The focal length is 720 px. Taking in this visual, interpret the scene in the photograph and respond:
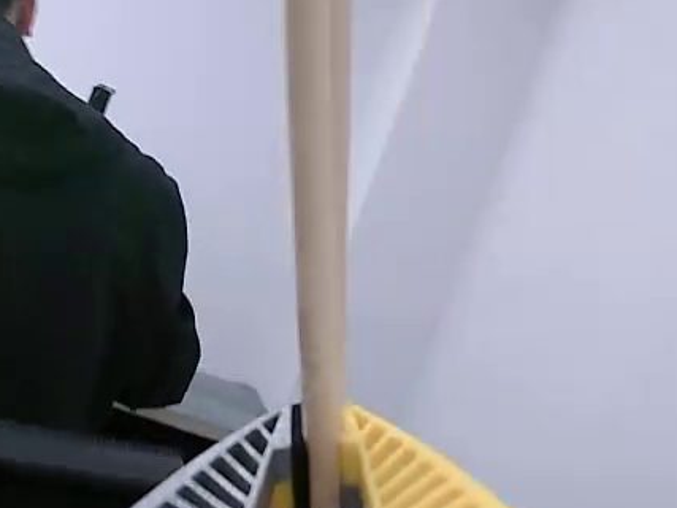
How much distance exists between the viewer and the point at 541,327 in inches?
46.78

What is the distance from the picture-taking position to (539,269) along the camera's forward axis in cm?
125.0

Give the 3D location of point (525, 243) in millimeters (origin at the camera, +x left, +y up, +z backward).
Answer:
(-342, 19, -1314)

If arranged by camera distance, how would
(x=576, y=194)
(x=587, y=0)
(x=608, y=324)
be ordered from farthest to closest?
1. (x=587, y=0)
2. (x=576, y=194)
3. (x=608, y=324)

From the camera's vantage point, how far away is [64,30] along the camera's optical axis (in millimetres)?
1529

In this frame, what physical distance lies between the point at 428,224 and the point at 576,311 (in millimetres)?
459

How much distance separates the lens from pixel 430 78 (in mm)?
1525

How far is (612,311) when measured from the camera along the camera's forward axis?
3.490 feet

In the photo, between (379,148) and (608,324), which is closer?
(608,324)

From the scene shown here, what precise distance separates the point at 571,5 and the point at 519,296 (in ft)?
2.015

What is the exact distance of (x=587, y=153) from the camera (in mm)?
1255

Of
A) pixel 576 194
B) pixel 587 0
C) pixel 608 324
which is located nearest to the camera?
pixel 608 324

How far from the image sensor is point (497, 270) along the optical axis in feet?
4.459

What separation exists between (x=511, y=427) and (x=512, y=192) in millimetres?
477

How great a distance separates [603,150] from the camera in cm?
122.4

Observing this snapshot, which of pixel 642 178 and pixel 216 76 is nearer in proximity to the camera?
pixel 642 178

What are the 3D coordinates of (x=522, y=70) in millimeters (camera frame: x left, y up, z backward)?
(-386, 383, -1531)

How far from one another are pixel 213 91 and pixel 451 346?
2.434 feet

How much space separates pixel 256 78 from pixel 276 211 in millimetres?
288

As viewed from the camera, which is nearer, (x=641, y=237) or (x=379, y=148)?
(x=641, y=237)

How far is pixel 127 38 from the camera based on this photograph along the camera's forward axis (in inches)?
60.93

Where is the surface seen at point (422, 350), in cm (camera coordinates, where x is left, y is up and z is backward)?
(-17.6, -20.1, -149.8)

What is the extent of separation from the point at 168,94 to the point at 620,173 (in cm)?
93.1
